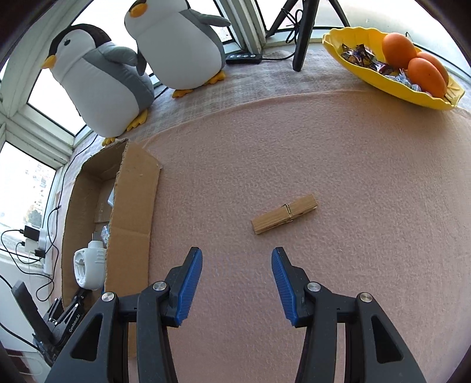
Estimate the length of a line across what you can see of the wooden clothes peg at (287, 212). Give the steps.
Real span ≈ 5.8 cm
Endpoints: (253, 228), (315, 200)
Span in pixels = sqrt((315 - 253)^2 + (228 - 200)^2) = 68 px
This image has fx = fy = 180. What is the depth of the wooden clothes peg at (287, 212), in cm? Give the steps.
Distance from the camera = focal length * real span / span in pixels = 180 * 5.8 / 68 = 15.4 cm
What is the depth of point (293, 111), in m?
0.190
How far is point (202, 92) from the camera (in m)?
0.261
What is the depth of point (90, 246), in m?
0.191
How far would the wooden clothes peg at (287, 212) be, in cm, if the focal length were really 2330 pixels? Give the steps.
Distance from the camera = focal length * real span / span in pixels = 2330 * 5.8 / 68 = 198.7 cm
